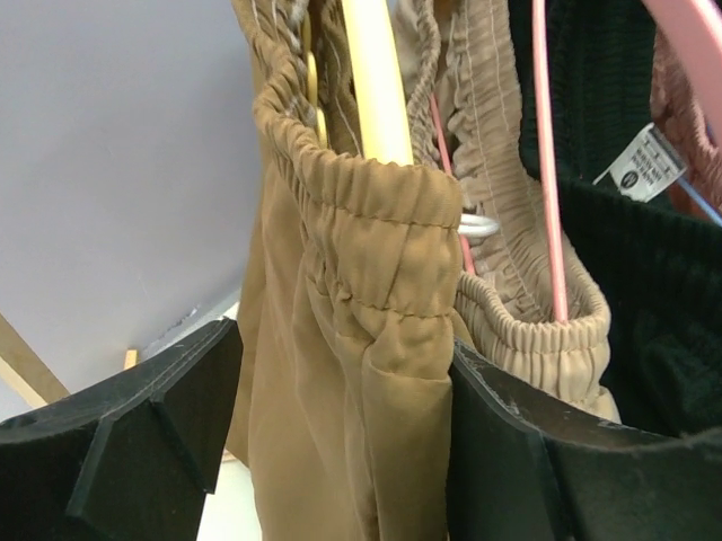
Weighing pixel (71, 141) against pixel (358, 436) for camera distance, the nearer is pixel (358, 436).
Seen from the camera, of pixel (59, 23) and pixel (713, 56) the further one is pixel (59, 23).
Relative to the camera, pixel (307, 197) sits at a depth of 0.11 m.
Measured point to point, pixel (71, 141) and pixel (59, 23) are 0.09 m apart.
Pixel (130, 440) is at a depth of 0.08 m.
